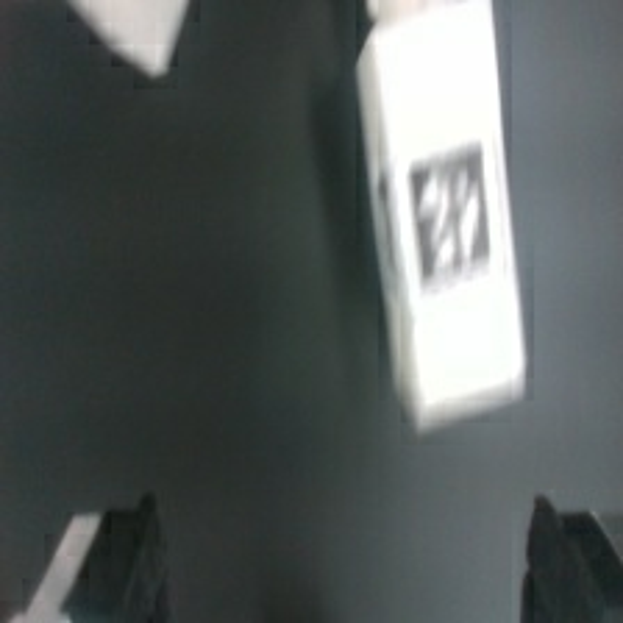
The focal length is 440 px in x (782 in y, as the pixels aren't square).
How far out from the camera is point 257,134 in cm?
15.1

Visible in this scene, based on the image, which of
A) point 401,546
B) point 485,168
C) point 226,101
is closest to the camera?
point 485,168

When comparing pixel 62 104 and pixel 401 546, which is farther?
pixel 401 546

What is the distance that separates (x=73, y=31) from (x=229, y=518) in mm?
108

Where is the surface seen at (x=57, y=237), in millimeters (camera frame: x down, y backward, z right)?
(-13, -151, -89)

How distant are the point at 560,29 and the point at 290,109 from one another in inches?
3.73

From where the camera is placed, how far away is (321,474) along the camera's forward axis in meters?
0.165

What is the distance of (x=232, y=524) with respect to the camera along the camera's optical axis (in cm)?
16.5

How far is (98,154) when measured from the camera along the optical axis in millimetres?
149

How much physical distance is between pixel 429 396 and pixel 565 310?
68 mm

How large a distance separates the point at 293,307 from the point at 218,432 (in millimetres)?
38

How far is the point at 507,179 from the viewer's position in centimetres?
15.8

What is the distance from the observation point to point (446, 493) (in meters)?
0.168

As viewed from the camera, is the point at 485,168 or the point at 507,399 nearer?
the point at 485,168

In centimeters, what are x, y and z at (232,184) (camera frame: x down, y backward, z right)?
(-2.4, -15.2, -2.9)

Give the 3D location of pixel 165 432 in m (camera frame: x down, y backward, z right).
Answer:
(0.026, -0.160, -0.055)

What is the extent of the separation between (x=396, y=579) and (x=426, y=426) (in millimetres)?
36

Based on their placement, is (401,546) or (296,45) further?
(401,546)

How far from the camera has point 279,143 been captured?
15.2 cm

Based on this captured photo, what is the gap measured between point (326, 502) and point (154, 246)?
0.268 feet

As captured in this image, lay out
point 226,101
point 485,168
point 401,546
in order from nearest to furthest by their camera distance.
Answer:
1. point 485,168
2. point 226,101
3. point 401,546

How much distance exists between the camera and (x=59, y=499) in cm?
16.1

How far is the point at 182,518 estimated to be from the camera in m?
0.164
